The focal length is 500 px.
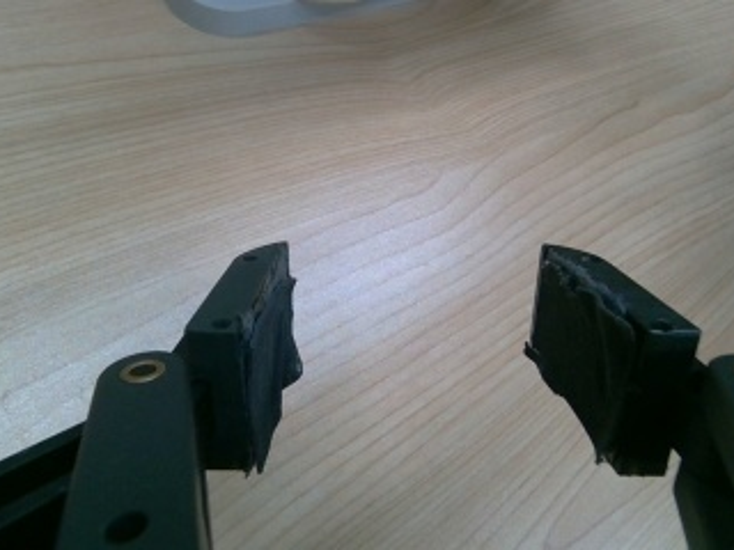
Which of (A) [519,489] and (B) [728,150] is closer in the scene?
(A) [519,489]

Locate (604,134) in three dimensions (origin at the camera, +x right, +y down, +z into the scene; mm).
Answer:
(123, -73, 257)

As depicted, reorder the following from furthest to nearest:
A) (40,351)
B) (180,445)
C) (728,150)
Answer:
(728,150) > (40,351) > (180,445)

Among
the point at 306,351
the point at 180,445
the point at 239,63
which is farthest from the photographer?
the point at 239,63

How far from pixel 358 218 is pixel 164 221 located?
6.7 centimetres

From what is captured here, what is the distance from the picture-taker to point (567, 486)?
0.552 feet

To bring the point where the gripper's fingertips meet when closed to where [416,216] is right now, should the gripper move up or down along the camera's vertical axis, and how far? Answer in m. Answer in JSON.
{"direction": "up", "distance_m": 0.025}

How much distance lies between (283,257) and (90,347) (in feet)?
0.24

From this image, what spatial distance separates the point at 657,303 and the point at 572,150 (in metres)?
0.19

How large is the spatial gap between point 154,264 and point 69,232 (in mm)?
26

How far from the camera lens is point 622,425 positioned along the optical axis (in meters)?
0.07

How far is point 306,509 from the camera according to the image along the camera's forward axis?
0.453 ft

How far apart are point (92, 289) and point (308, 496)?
0.280 ft

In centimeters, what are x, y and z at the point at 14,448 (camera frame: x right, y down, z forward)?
(-8.7, 4.3, 12.1)

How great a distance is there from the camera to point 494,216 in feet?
0.68

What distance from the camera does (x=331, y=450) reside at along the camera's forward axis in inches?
5.79

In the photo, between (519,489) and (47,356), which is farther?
(519,489)

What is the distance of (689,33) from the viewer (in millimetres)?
339

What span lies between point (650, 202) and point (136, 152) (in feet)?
0.76

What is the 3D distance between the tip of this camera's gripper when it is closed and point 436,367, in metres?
0.07

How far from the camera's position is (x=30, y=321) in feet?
0.44

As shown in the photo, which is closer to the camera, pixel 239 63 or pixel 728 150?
pixel 239 63

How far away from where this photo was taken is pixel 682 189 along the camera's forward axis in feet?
0.86

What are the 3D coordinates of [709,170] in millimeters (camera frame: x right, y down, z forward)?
(192, -59, 278)

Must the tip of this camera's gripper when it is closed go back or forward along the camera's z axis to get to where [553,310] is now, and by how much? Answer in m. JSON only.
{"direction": "back", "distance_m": 0.019}

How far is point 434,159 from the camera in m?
0.21

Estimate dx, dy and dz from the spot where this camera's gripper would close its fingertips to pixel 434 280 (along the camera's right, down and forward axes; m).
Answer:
(0.015, 0.000, 0.072)
